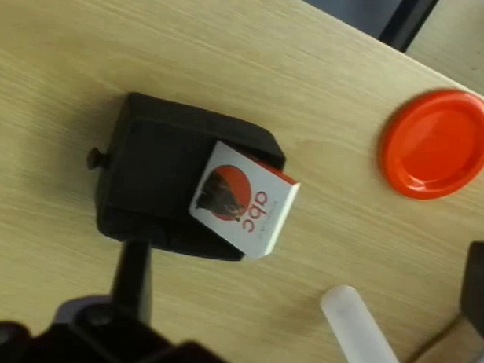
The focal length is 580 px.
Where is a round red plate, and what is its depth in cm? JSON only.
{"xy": [440, 134], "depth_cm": 66.9}
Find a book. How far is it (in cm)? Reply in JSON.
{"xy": [244, 195], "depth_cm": 60.1}
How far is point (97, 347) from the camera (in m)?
0.106
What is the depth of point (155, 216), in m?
0.665
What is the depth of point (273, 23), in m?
0.582
